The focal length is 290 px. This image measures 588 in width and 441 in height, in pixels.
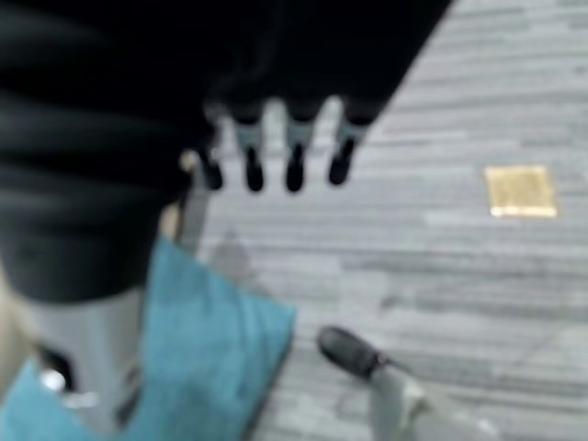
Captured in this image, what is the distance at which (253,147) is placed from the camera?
0.138 m

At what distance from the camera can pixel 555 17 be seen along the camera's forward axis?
69.8 centimetres

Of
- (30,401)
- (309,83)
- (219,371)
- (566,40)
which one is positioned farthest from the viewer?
(566,40)

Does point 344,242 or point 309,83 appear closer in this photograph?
point 309,83

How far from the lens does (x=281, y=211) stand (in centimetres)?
65.0

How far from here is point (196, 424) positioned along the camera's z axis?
329mm

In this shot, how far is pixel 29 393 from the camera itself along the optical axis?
0.853 ft

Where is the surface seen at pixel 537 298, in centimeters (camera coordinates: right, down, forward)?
(43.6, 10.8, 49.0)

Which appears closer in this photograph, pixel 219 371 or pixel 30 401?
pixel 30 401

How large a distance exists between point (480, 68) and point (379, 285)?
0.589 metres

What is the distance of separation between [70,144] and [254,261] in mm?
564

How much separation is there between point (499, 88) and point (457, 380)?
0.635 m

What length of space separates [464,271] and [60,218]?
1.991 ft

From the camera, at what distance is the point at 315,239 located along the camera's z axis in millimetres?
608

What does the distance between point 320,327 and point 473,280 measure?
286 mm

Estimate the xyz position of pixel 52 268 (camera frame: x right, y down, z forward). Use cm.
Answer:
(-5.2, 0.8, 6.6)

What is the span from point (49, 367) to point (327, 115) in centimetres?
75.8

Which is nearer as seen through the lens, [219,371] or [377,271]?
[219,371]

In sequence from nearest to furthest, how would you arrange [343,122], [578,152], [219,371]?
1. [343,122]
2. [219,371]
3. [578,152]

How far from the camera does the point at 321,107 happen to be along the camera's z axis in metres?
0.098

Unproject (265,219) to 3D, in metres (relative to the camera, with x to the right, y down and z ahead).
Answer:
(-0.032, -0.035, 0.650)

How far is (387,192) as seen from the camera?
617mm

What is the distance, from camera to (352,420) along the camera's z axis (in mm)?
473
